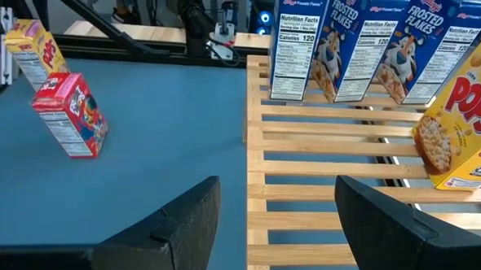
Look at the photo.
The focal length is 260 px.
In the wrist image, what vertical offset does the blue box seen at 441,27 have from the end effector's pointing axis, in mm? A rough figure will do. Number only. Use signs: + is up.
76
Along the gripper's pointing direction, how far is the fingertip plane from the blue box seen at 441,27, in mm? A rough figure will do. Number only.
194
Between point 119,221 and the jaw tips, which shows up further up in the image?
the jaw tips
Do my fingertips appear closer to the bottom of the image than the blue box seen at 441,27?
yes
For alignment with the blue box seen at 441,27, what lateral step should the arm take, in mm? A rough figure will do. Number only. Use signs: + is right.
175
